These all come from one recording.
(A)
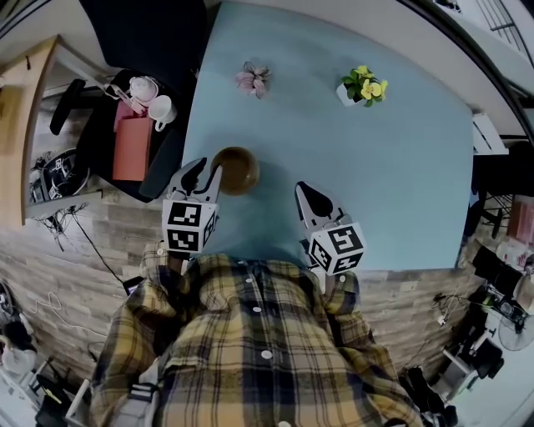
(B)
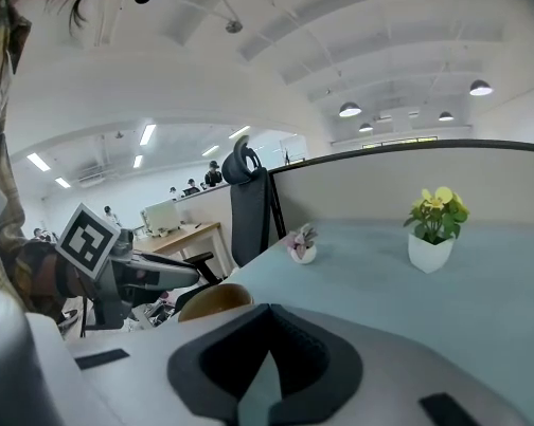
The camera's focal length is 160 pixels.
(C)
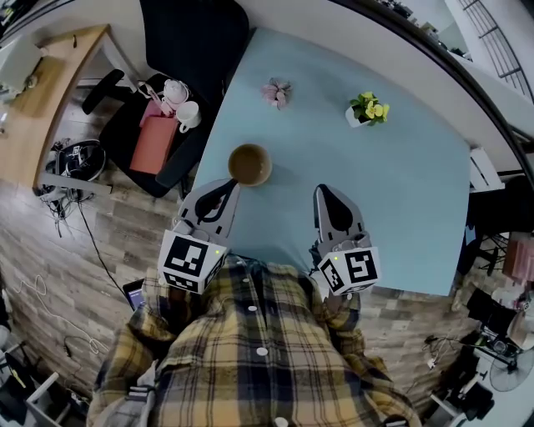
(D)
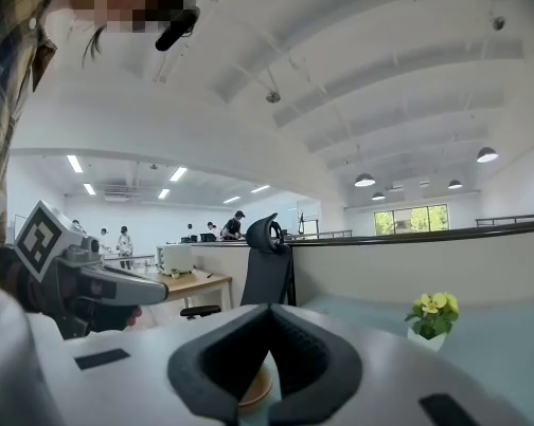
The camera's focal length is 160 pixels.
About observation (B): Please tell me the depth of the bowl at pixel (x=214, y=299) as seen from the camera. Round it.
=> ~26 cm
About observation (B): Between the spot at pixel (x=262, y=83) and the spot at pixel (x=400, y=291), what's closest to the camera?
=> the spot at pixel (x=400, y=291)
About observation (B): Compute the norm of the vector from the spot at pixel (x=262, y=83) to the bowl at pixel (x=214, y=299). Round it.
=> ~448 cm
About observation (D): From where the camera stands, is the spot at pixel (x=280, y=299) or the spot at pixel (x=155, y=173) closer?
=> the spot at pixel (x=280, y=299)
